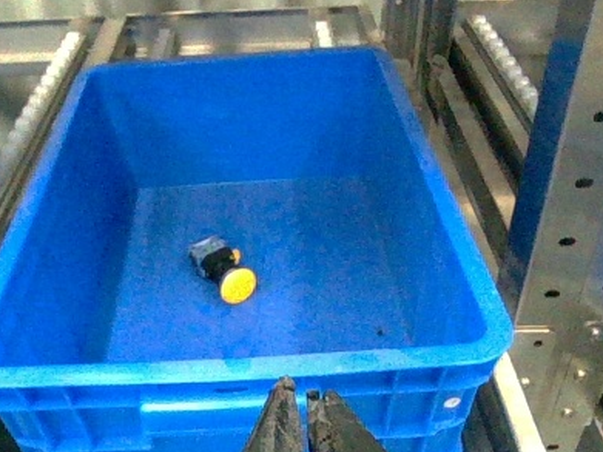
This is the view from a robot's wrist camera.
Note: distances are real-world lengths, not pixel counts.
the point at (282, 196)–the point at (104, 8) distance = 655 millimeters.
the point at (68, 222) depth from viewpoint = 545 millimeters.
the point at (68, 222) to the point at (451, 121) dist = 612 millimeters.
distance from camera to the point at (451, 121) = 950 millimeters.
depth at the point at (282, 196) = 753 millimeters.
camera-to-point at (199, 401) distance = 345 millimeters.
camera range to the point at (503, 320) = 362 millimeters.
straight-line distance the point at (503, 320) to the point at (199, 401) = 182 millimeters.
